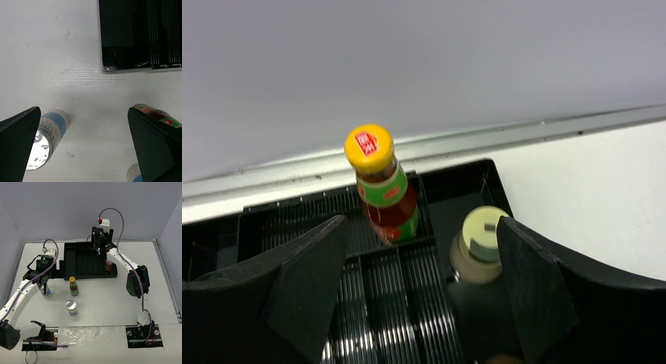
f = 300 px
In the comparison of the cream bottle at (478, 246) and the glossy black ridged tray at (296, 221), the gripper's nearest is the cream bottle.
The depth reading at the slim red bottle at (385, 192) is 23cm.
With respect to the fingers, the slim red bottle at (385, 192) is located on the left.
